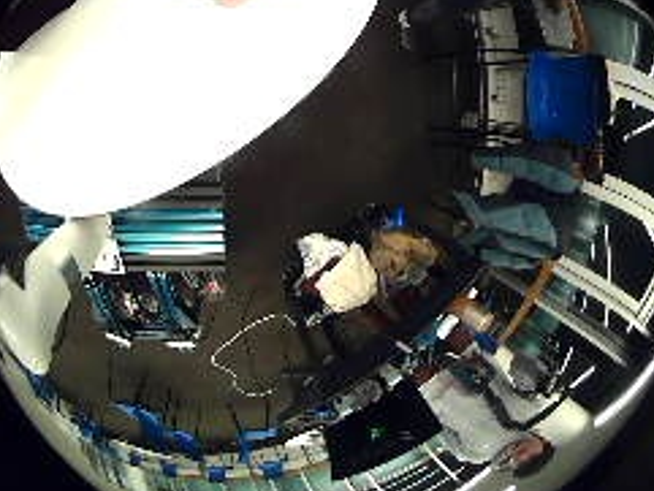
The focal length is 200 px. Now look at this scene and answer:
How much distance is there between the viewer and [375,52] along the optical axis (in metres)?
0.824

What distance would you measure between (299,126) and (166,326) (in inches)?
40.57

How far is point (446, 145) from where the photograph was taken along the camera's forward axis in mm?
1185

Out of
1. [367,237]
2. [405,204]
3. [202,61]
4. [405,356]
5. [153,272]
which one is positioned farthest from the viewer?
[405,204]

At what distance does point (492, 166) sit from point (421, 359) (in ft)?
3.493

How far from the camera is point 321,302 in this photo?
1.217m

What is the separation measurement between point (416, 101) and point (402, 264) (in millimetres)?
1104

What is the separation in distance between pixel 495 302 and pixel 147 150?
1.703m

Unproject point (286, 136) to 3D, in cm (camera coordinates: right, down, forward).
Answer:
(-21.3, -54.9, 92.0)

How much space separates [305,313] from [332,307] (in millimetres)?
182

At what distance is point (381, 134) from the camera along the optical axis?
111.3cm

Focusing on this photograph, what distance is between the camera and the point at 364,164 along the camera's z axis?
117.3cm

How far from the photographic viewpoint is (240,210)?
102.6 centimetres

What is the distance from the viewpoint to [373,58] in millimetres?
840

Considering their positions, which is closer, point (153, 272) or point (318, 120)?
point (153, 272)

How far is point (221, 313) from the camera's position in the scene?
1.330 metres

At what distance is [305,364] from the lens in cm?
187.9

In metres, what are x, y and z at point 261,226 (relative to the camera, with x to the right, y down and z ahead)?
(-0.373, -0.100, 1.124)

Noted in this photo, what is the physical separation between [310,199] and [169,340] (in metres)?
0.958

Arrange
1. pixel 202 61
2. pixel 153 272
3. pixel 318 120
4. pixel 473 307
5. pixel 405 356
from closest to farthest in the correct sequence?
1. pixel 202 61
2. pixel 153 272
3. pixel 473 307
4. pixel 405 356
5. pixel 318 120

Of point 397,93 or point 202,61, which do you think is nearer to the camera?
point 202,61

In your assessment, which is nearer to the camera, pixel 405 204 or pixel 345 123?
pixel 345 123

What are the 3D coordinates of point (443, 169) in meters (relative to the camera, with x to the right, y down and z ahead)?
(1.021, -0.611, 1.503)
